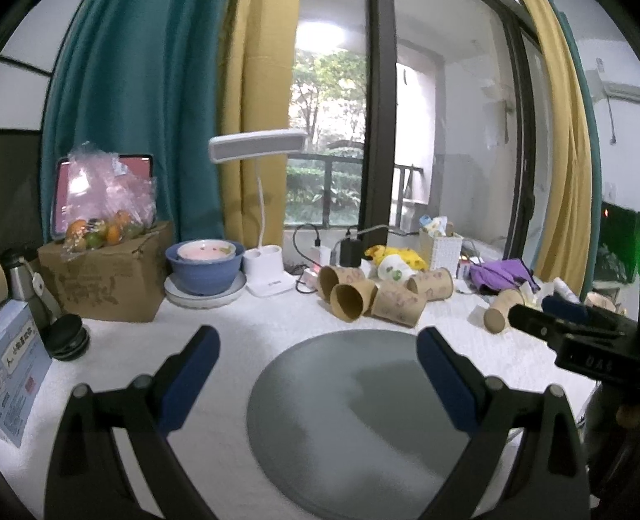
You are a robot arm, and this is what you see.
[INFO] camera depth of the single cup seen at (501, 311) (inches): 14.3
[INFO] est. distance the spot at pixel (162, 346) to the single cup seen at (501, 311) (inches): 22.3
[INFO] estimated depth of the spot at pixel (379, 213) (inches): 27.4
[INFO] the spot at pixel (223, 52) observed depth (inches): 13.5
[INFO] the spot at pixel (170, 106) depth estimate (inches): 16.5
